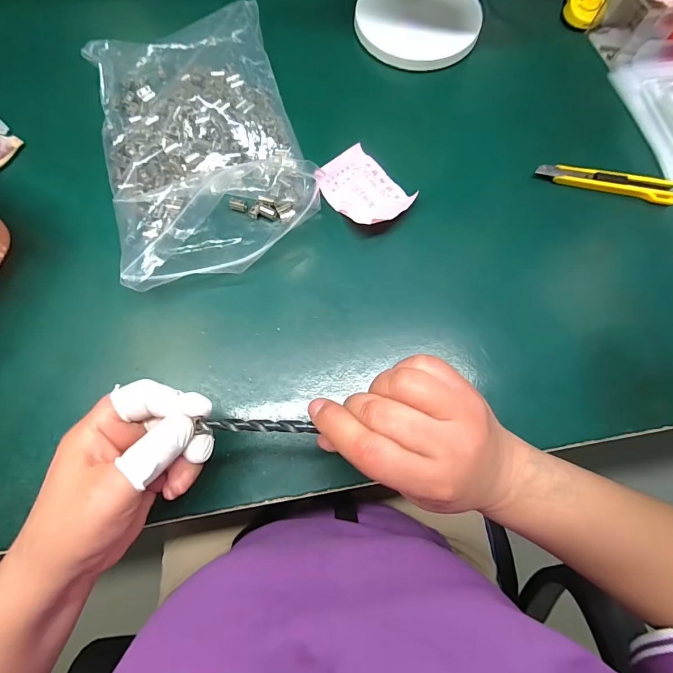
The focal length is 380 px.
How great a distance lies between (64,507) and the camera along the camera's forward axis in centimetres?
18.2

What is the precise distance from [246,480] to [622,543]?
24.5cm

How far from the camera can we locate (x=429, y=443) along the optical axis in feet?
0.576

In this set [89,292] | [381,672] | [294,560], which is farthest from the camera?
[89,292]

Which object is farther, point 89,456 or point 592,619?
point 592,619

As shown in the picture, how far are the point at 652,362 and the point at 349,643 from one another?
320 millimetres

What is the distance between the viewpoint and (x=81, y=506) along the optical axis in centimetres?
18.1

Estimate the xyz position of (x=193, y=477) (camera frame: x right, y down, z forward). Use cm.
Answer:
(-8.3, 8.1, 21.3)

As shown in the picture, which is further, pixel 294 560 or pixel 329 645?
pixel 294 560

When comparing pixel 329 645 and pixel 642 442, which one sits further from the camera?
pixel 642 442

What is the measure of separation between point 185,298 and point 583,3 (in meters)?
0.530

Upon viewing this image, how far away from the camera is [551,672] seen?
19.2 centimetres

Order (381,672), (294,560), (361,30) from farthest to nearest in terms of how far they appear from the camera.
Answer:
(361,30)
(294,560)
(381,672)

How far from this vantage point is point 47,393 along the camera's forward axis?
0.292 metres

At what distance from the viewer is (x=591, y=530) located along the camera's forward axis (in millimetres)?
223

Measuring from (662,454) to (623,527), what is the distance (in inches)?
51.45

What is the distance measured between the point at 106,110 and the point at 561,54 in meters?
0.480

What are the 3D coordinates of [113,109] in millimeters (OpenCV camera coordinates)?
(-222, -225, 369)

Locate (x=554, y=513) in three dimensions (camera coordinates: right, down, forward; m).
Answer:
(0.125, 0.102, 0.218)

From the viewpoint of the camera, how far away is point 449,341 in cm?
32.4

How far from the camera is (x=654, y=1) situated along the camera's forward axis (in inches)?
14.49

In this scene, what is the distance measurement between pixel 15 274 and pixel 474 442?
1.260 feet

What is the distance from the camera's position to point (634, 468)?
124.1 cm
